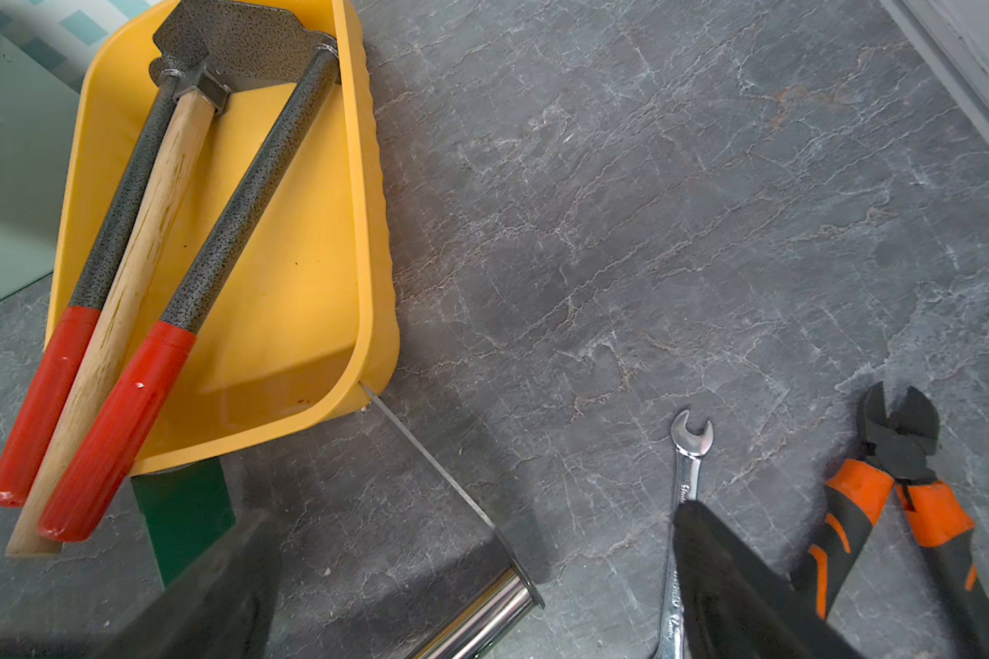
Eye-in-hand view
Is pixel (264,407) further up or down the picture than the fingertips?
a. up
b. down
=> a
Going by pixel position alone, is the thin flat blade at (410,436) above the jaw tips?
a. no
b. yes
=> b
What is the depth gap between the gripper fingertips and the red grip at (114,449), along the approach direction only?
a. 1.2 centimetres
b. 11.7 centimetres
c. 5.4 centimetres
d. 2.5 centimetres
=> b
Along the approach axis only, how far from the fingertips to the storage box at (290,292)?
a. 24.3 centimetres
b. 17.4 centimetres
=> a
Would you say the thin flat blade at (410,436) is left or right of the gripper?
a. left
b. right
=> a
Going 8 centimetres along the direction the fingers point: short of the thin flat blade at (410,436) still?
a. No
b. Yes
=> b
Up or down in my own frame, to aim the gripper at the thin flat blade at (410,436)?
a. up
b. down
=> b
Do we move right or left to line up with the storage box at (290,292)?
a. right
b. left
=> b
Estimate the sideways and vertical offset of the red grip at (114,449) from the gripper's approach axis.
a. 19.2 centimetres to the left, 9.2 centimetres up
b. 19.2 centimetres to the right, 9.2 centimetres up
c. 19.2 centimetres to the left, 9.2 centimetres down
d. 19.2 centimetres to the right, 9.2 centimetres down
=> c
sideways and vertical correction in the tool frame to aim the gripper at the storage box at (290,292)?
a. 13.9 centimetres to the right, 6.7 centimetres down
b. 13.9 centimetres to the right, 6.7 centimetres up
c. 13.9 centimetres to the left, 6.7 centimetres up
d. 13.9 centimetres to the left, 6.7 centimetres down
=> d
